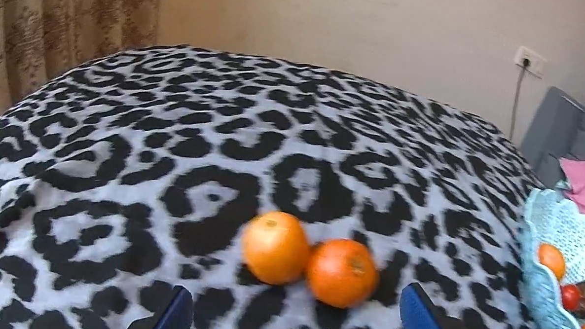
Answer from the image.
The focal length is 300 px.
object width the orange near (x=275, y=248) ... 0.035 m
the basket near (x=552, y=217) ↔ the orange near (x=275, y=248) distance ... 0.307 m
